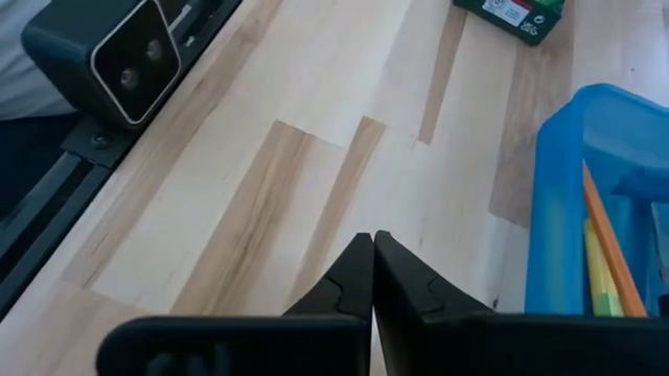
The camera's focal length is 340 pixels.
> From the camera, how far is pixel 106,312 in centimetres? Roughly is fine.
14 centimetres.
> what is distance of pixel 624,163 to the camera
[centimetres] Roughly is fine.
23 centimetres.
> Let me check the distance from pixel 651,194 to pixel 169,137. [centimetres] Roughly is fine.
30 centimetres.
> depth of pixel 651,194 relative to pixel 169,137, how much more
[centimetres] Roughly is fine.
5 centimetres.
> What distance is there between pixel 106,312 and pixel 624,163 in centimetres? Roughly is fine.
31 centimetres.
> Which is more close to camera, pixel 317,304 or pixel 287,191?
Pixel 317,304.
